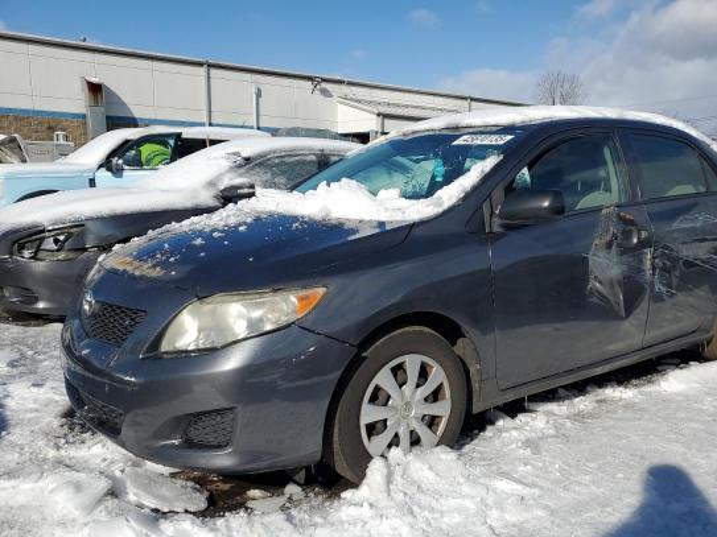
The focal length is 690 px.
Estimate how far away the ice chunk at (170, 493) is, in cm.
273.6
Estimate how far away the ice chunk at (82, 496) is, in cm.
261.3
